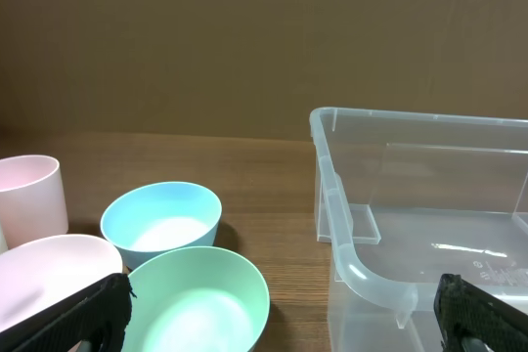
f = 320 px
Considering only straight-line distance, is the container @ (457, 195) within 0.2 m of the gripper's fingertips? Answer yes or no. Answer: no
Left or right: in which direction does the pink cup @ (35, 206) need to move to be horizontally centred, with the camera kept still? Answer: right
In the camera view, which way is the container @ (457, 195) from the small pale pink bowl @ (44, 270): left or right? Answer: right
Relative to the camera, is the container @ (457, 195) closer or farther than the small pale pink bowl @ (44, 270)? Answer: farther
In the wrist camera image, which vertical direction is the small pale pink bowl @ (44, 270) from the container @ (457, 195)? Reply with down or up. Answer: down
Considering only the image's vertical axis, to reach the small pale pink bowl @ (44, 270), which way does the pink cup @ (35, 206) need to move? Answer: down
